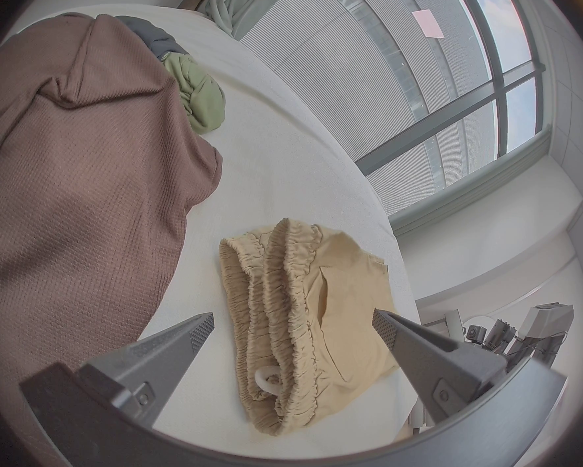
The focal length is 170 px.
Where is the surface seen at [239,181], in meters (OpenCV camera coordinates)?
(-0.062, -0.062, 0.194)

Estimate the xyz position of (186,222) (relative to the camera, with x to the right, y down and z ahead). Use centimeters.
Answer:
(-7.8, -0.8, 11.5)

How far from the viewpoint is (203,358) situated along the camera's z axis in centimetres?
9.5

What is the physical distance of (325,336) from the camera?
15.3 cm

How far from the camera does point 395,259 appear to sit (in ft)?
2.591

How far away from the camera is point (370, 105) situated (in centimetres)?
98.9

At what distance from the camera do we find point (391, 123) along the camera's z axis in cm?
108.1

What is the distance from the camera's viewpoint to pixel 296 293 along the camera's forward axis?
0.346ft

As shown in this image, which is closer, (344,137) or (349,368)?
(349,368)

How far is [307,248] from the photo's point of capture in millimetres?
119

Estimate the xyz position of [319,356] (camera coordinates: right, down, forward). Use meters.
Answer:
(0.021, 0.094, 0.114)

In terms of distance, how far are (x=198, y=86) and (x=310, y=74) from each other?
43.53 inches

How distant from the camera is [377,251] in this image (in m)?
0.533

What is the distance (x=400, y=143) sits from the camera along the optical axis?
1.136 metres

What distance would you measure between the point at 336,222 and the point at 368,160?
126.0cm

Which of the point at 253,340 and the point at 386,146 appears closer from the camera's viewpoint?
the point at 253,340

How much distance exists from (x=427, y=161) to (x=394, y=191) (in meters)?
0.447

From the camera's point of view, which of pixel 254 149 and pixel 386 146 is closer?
pixel 254 149

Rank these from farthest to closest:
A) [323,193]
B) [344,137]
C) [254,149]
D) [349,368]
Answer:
[344,137] → [323,193] → [254,149] → [349,368]

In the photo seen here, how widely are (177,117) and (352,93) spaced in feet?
4.255

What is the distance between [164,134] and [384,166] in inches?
63.61

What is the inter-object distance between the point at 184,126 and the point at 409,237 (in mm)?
2224

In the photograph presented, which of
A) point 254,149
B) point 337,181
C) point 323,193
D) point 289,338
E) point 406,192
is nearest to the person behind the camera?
point 289,338
